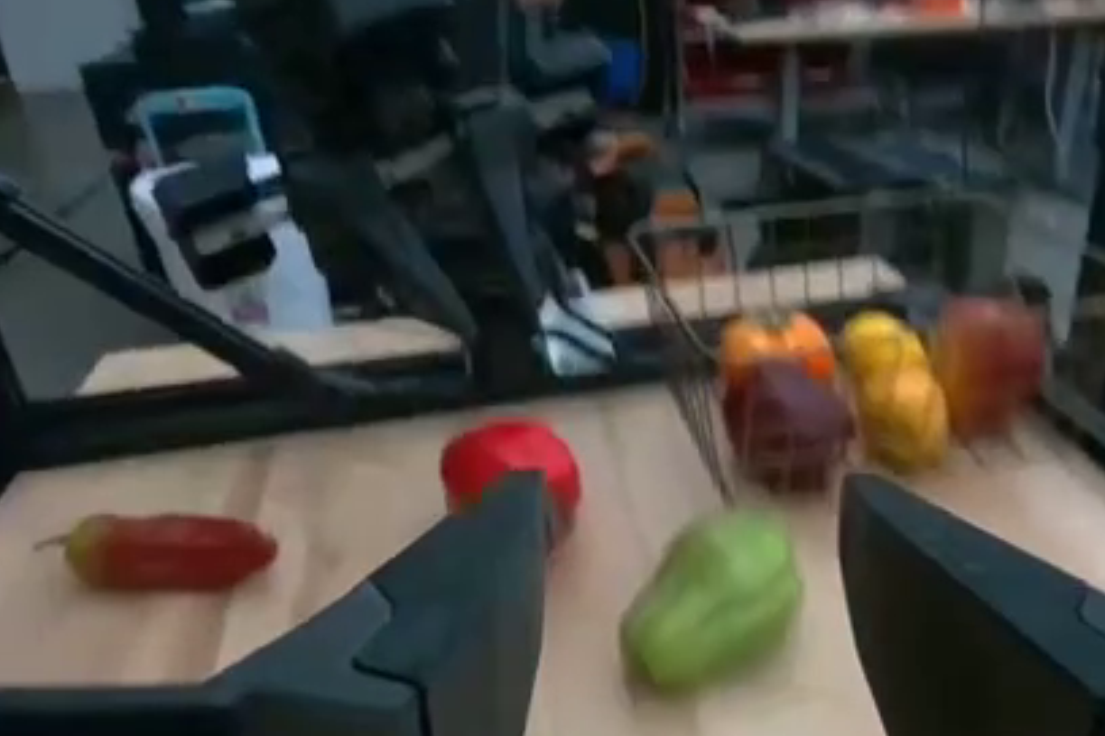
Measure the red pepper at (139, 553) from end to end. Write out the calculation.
Real span ~ 11.9 cm
Edge pixels: (66, 553), (274, 553)
Span in the image = 274 - 66 = 208 px
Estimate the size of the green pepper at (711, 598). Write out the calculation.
Real span ~ 9.1 cm
Edge pixels: (624, 636), (795, 563)
Span in the image = sqrt((795 - 624)**2 + (636 - 563)**2) = 186 px
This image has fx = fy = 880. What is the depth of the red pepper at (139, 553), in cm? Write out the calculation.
Depth = focal length * real span / span in the image = 880 * 11.9 / 208 = 50.3 cm
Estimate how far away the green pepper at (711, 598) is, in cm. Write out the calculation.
Depth = focal length * real span / span in the image = 880 * 9.1 / 186 = 43.1 cm
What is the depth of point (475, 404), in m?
0.673
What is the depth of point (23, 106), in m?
4.618
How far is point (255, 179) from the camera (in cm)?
32.0
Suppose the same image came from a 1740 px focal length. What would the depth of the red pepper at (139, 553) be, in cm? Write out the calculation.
Depth = focal length * real span / span in the image = 1740 * 11.9 / 208 = 99.5 cm
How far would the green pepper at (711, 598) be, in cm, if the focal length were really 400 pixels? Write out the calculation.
Depth = focal length * real span / span in the image = 400 * 9.1 / 186 = 19.6 cm
